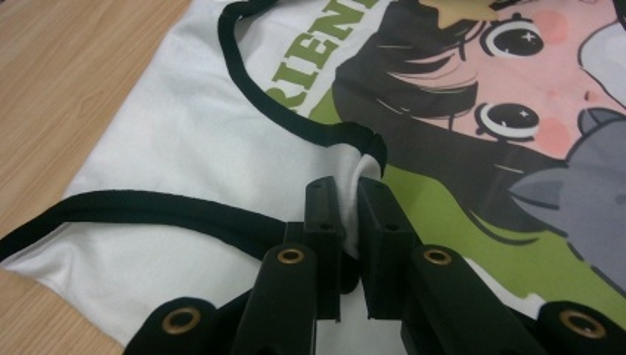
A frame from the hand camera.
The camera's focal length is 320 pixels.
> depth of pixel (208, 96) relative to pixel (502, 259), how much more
5.7 centimetres.
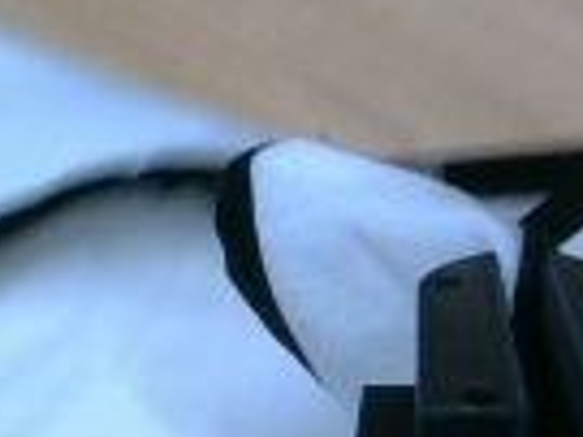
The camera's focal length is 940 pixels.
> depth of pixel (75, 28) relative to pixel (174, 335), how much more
6.0 centimetres.
